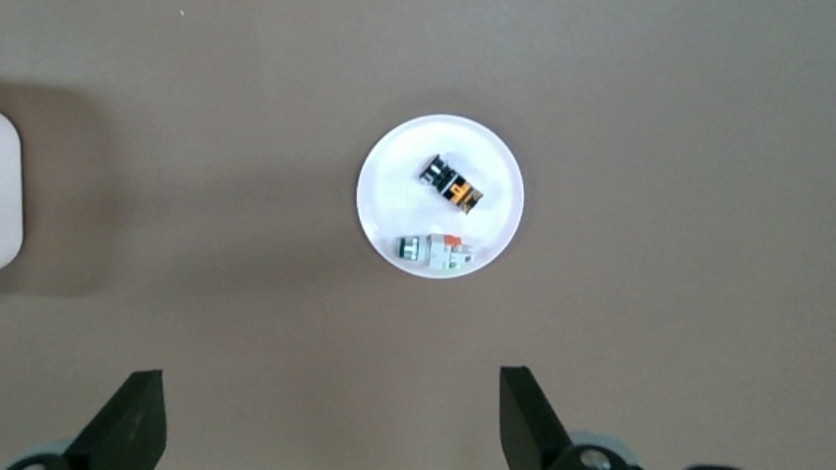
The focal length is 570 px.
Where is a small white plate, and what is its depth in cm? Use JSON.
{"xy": [388, 170], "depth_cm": 65.2}
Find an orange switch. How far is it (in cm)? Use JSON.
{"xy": [454, 183], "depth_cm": 62.1}
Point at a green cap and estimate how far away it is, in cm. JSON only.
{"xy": [432, 252], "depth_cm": 63.1}
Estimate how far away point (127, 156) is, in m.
0.674
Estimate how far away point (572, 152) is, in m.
0.642
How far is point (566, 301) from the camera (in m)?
0.667
